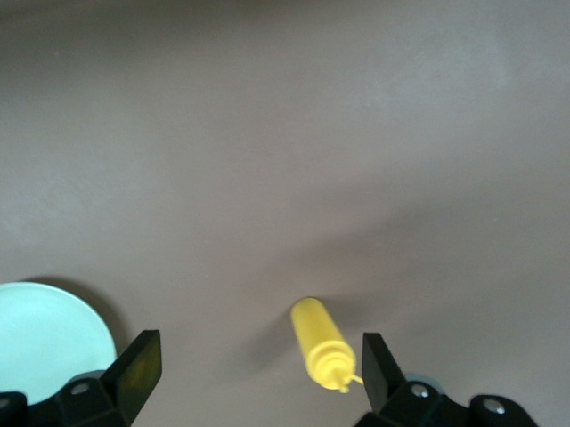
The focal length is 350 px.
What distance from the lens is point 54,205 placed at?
0.42 metres

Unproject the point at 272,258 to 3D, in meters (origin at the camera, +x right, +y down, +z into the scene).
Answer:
(-0.019, 0.058, 0.459)

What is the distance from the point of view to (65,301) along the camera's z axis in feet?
1.37

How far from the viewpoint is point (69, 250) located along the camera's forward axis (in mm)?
425

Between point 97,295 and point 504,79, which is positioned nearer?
point 97,295

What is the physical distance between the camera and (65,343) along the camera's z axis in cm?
42.9

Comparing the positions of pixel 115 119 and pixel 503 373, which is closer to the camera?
pixel 115 119

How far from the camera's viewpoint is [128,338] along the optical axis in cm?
44.6

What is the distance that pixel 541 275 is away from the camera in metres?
0.52

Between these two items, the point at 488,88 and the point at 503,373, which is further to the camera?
the point at 503,373

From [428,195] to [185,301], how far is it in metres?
0.36

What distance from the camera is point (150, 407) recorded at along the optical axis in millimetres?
460

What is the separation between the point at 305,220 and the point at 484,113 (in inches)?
11.53

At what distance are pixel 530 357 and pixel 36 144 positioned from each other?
2.469 ft

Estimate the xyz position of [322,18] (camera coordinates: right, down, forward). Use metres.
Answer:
(0.045, -0.251, 0.437)

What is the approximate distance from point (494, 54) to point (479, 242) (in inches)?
10.35

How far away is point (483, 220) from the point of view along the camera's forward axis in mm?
493
